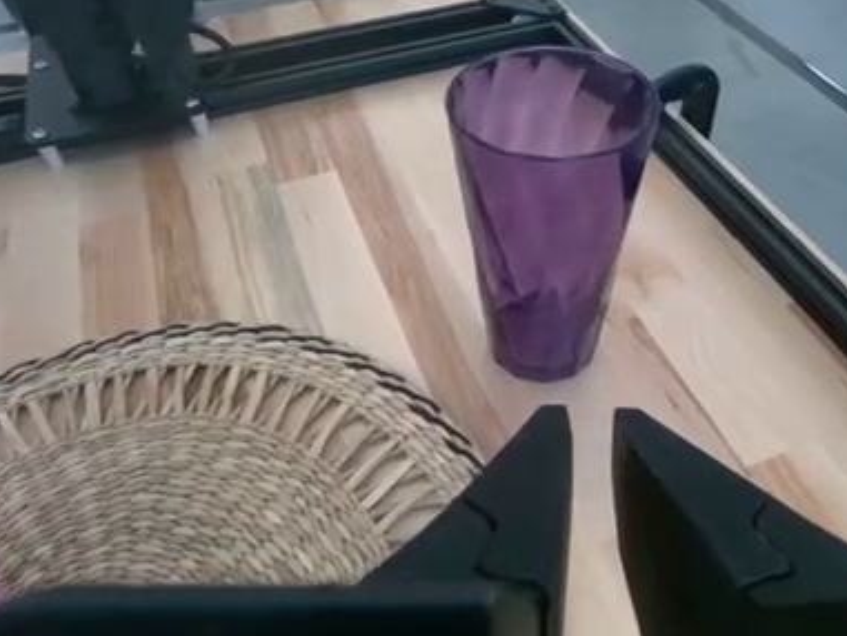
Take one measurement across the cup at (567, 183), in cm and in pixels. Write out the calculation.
Actual span ≈ 14.7 cm
Endpoints: (544, 48), (596, 343)
Span in pixels = √((596 - 544)² + (343 - 48)²) = 300 px
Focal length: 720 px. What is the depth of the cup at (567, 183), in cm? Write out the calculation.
Distance from the camera = focal length × actual span / span in pixels = 720 × 14.7 / 300 = 35.3 cm
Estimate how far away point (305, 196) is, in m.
0.497
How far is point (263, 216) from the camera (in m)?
0.482
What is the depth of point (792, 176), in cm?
193.8
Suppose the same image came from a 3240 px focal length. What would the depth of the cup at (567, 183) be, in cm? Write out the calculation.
Distance from the camera = focal length × actual span / span in pixels = 3240 × 14.7 / 300 = 158.8 cm
